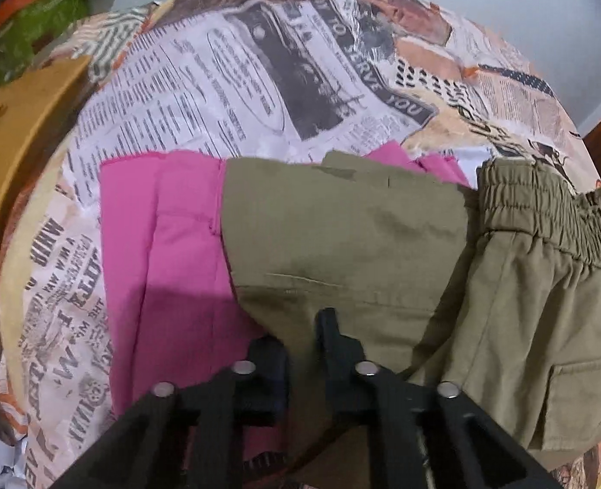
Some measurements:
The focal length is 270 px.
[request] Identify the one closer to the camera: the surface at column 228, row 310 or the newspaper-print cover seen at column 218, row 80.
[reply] The closer one is the surface at column 228, row 310.
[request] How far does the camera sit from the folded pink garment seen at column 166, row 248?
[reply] It's about 11.8 centimeters away.
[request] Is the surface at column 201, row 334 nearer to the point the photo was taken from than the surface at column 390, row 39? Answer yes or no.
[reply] Yes.
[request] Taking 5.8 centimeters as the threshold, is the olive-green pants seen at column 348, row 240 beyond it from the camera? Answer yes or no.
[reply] Yes.
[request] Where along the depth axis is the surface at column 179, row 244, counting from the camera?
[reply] 12.1 centimeters from the camera.
